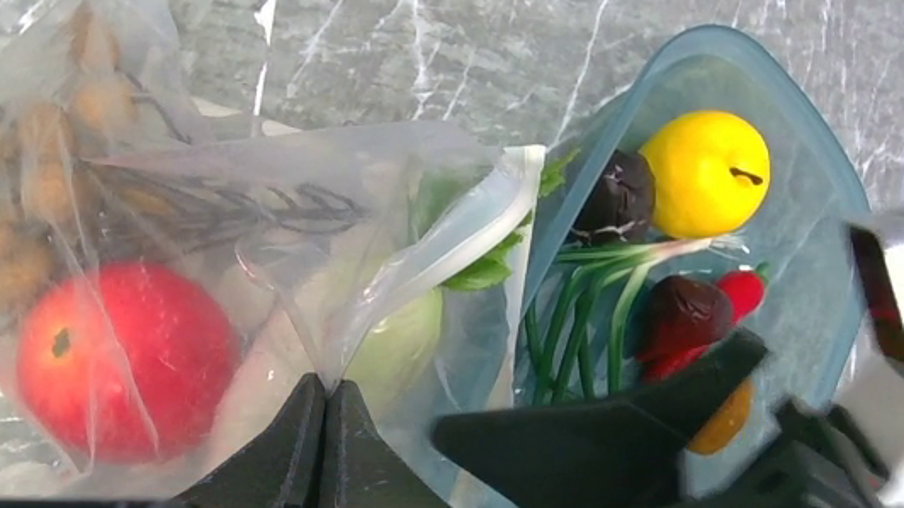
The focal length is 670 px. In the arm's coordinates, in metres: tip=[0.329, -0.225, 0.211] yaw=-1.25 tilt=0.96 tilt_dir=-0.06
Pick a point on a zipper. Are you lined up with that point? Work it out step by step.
Zipper: pixel (481, 226)
Where the gripper would land if lowered straight down: (191, 353)
Offset right in the picture ~ 0.045 m
Offset up in the picture ~ 0.040 m
Picture right, in the arm's axes = (cos(yaw), sin(yaw)) = (cos(-1.25), sin(-1.25)) = (0.315, -0.949)
Picture up, in the arm's axes = (-sin(yaw), cos(yaw)) = (0.949, 0.315)
Move = offset right * picture right + offset up * picture up = 0.045 * (0.315, -0.949) + 0.040 * (0.949, 0.315) = (0.052, -0.030) m
New position = tip + move = (0.329, -0.225) + (0.052, -0.030) = (0.381, -0.255) m
Distance to move = sqrt(0.052**2 + (-0.030)**2) = 0.060 m
Lined up (within 0.02 m)? 0.060 >= 0.02, so no
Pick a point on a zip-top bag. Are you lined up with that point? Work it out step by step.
Zip-top bag: pixel (158, 158)
Where the gripper would land if lowered straight down: (191, 353)
Offset right in the picture ~ -0.003 m
Offset up in the picture ~ 0.086 m
Picture right, in the arm's axes = (cos(yaw), sin(yaw)) = (cos(-1.25), sin(-1.25)) = (0.315, -0.949)
Picture up, in the arm's axes = (-sin(yaw), cos(yaw)) = (0.949, 0.315)
Move = offset right * picture right + offset up * picture up = -0.003 * (0.315, -0.949) + 0.086 * (0.949, 0.315) = (0.081, 0.030) m
New position = tip + move = (0.329, -0.225) + (0.081, 0.030) = (0.410, -0.195) m
Distance to move = sqrt(0.081**2 + 0.030**2) = 0.086 m
Lined up (within 0.02 m)? 0.086 >= 0.02, so no
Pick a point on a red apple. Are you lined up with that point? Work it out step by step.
Red apple: pixel (124, 361)
Where the gripper would land if lowered straight down: (191, 353)
Offset right in the picture ~ -0.024 m
Offset up in the picture ~ -0.004 m
Picture right, in the arm's axes = (cos(yaw), sin(yaw)) = (cos(-1.25), sin(-1.25)) = (0.315, -0.949)
Picture up, in the arm's axes = (-sin(yaw), cos(yaw)) = (0.949, 0.315)
Move = offset right * picture right + offset up * picture up = -0.024 * (0.315, -0.949) + (-0.004) * (0.949, 0.315) = (-0.011, 0.022) m
New position = tip + move = (0.329, -0.225) + (-0.011, 0.022) = (0.318, -0.203) m
Distance to move = sqrt((-0.011)**2 + 0.022**2) = 0.025 m
Lined up (within 0.02 m)? 0.025 >= 0.02, so no
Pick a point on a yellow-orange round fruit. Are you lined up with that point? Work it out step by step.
Yellow-orange round fruit: pixel (702, 174)
Where the gripper would land if lowered straight down: (191, 353)
Offset right in the picture ~ 0.300 m
Offset up in the picture ~ 0.100 m
Picture right, in the arm's axes = (cos(yaw), sin(yaw)) = (cos(-1.25), sin(-1.25)) = (0.315, -0.949)
Picture up, in the arm's axes = (-sin(yaw), cos(yaw)) = (0.949, 0.315)
Move = offset right * picture right + offset up * picture up = 0.300 * (0.315, -0.949) + 0.100 * (0.949, 0.315) = (0.189, -0.253) m
New position = tip + move = (0.329, -0.225) + (0.189, -0.253) = (0.518, -0.478) m
Distance to move = sqrt(0.189**2 + (-0.253)**2) = 0.316 m
Lined up (within 0.02 m)? 0.316 >= 0.02, so no
